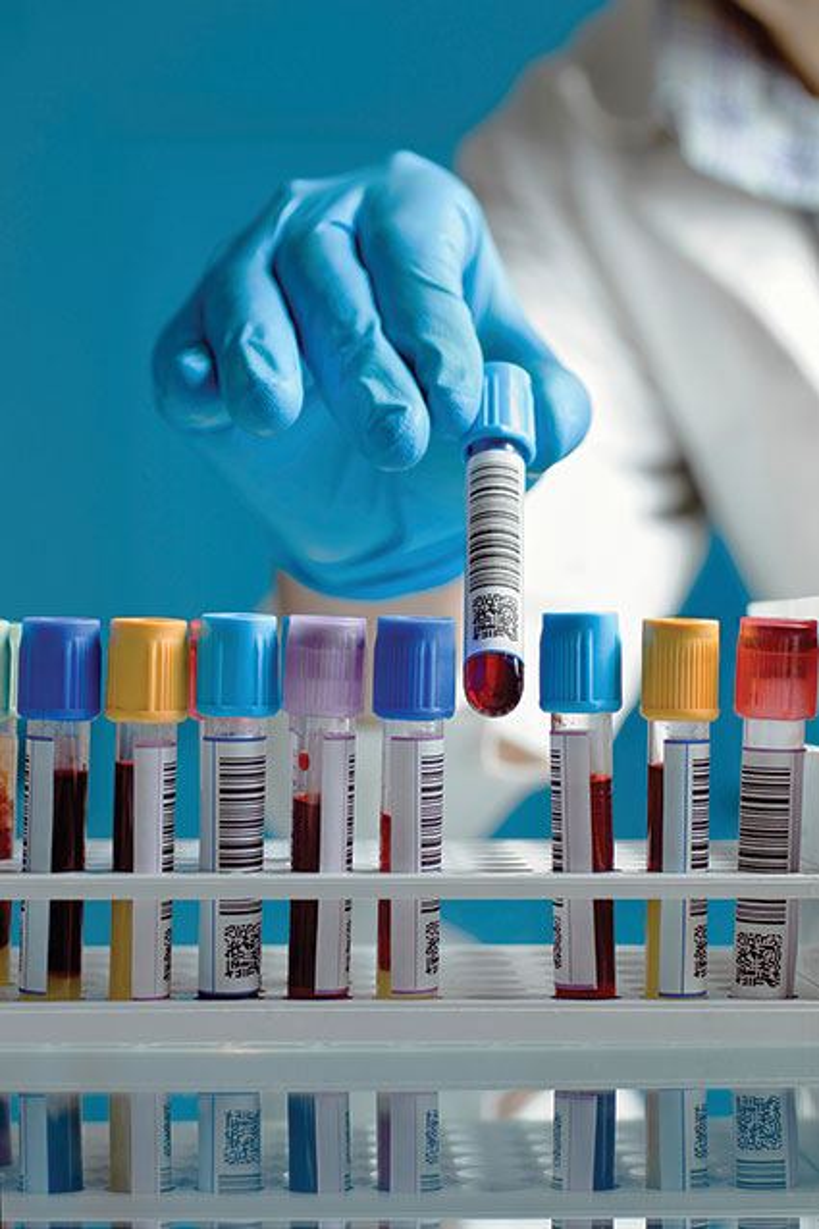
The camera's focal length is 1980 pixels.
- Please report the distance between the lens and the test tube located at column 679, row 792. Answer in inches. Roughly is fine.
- I'd say 17 in.
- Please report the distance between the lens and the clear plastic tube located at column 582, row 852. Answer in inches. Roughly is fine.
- I'd say 17 in.
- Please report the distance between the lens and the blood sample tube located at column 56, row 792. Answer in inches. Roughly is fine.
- I'd say 17 in.
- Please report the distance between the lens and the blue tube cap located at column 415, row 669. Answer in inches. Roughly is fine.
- I'd say 17 in.
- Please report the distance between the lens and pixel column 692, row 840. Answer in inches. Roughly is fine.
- I'd say 17 in.
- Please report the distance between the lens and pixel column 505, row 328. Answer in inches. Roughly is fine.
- I'd say 23 in.
